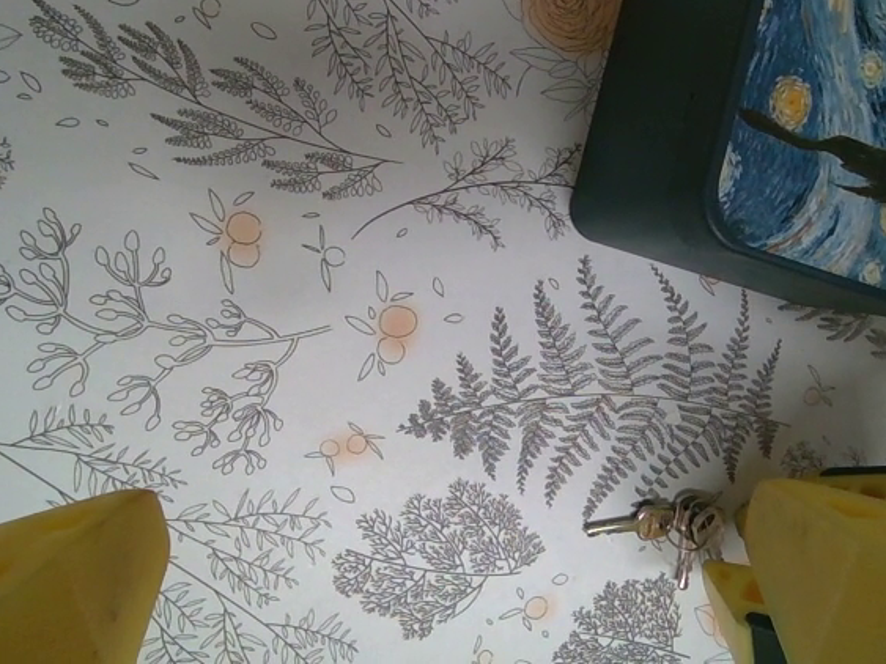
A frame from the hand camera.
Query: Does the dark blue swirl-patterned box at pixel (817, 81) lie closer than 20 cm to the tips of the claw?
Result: yes
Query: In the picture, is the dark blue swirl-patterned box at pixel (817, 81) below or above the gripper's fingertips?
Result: above
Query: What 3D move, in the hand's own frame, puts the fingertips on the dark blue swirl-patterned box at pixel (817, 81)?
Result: right 9.3 cm, up 5.2 cm, forward 9.3 cm
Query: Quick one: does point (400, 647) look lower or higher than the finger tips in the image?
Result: lower
